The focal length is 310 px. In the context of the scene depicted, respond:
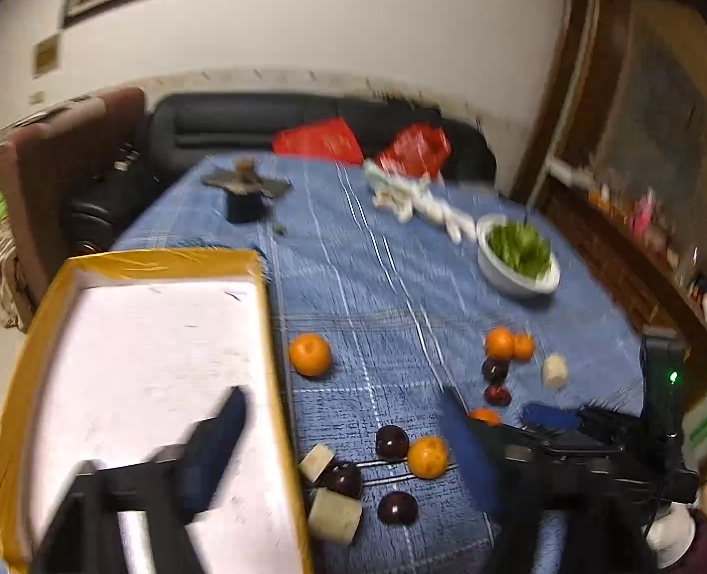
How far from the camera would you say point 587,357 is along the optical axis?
45.9 cm

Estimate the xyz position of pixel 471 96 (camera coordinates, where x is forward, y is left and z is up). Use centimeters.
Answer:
(142.7, -67.7, 109.8)

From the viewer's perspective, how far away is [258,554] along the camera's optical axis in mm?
173

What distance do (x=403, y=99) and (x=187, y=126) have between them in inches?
43.13

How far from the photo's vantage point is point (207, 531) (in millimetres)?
177

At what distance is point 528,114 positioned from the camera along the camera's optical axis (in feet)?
4.876

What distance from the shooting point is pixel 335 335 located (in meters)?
0.405

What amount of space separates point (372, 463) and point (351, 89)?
1.596 m

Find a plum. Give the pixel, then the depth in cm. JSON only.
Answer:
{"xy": [392, 442], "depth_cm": 26.8}

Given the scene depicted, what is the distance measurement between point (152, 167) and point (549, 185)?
2110 millimetres

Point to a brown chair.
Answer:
(69, 172)

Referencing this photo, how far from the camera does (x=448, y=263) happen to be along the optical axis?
60.7 centimetres

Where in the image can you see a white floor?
[144, 372]

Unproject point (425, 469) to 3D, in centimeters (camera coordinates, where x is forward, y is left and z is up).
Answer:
(25.1, -7.0, -17.2)

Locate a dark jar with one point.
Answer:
(244,197)

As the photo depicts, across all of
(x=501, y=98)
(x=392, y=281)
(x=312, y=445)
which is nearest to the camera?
(x=312, y=445)

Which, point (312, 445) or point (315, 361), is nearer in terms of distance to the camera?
point (312, 445)

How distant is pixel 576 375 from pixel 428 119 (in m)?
1.402

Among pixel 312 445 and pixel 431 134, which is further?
pixel 431 134

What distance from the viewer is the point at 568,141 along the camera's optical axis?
1284 millimetres

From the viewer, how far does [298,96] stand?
1.251 m
